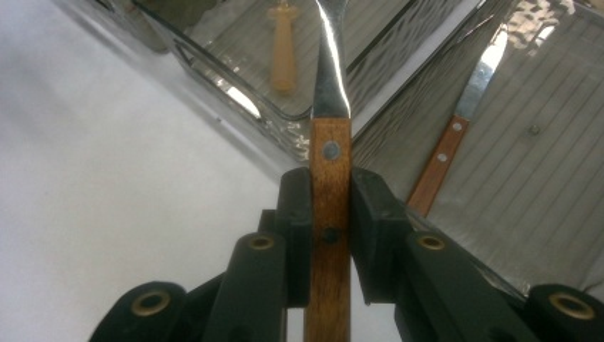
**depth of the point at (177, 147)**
around 0.251 m

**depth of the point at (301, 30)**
around 0.273 m

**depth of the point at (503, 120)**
around 0.228 m

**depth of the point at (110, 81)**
around 0.280 m

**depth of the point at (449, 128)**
around 0.223 m

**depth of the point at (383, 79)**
around 0.234 m

